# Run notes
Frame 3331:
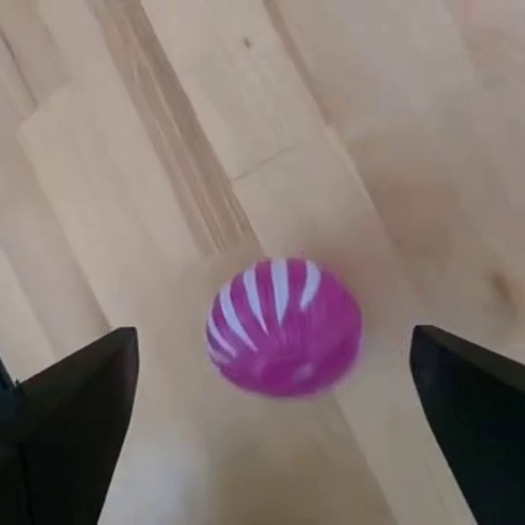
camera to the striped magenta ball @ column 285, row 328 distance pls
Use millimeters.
143 mm
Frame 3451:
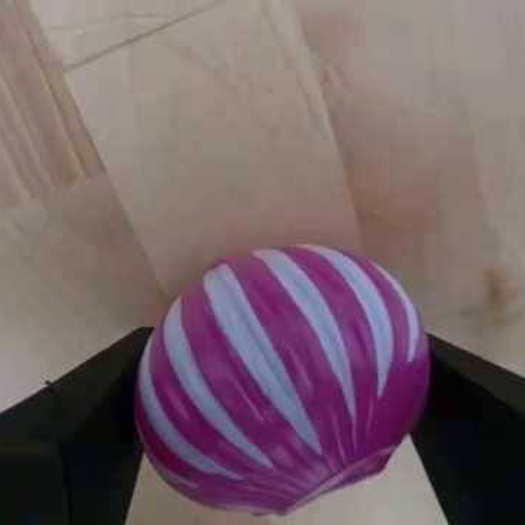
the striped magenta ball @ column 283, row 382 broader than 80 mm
No
